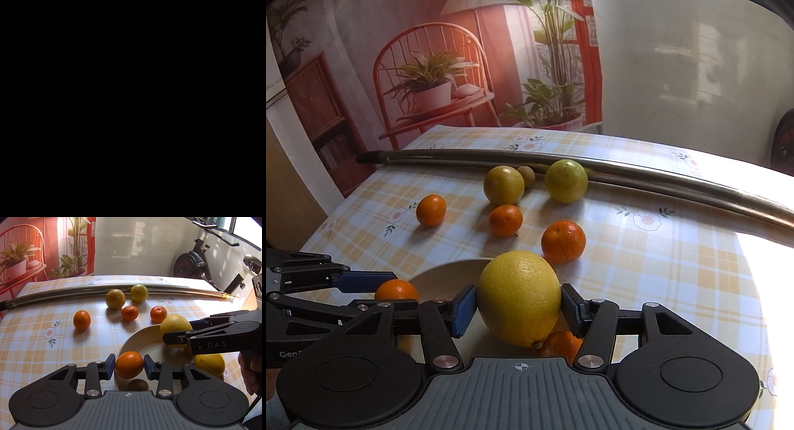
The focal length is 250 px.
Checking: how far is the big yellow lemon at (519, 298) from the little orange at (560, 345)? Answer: About 4.0 centimetres.
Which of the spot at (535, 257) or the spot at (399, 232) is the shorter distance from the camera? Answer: The spot at (535, 257).
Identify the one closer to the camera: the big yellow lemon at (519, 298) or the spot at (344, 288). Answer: The big yellow lemon at (519, 298).
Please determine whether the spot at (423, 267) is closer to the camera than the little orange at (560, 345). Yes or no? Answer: No.
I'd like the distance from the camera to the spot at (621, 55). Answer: About 90.2 centimetres.
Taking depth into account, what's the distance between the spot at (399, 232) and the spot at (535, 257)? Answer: About 23.0 centimetres.
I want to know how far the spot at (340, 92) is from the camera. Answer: About 59.3 centimetres.
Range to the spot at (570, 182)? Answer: About 24.6 centimetres.
